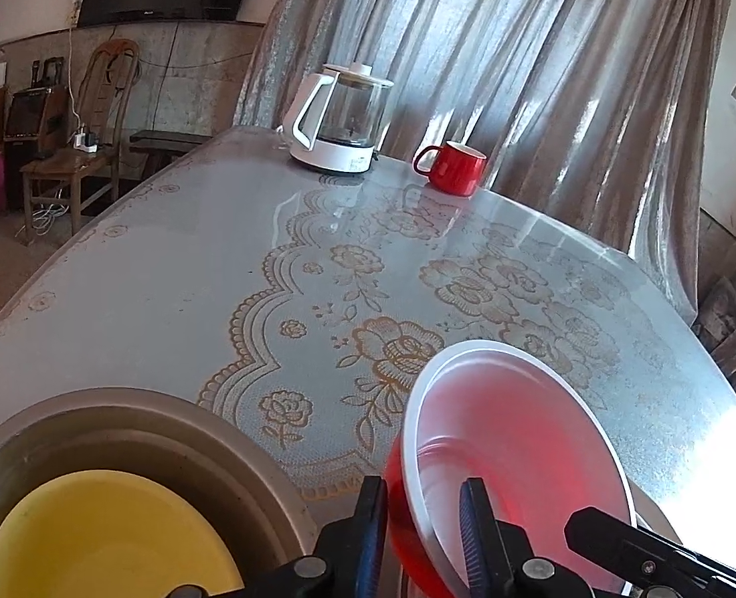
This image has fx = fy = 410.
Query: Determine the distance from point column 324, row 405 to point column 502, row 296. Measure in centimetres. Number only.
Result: 27.8
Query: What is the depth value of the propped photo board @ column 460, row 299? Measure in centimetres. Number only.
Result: propped photo board not found
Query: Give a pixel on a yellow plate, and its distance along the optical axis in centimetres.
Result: column 104, row 583, 12.0 cm
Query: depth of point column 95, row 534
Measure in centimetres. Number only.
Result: 12.8
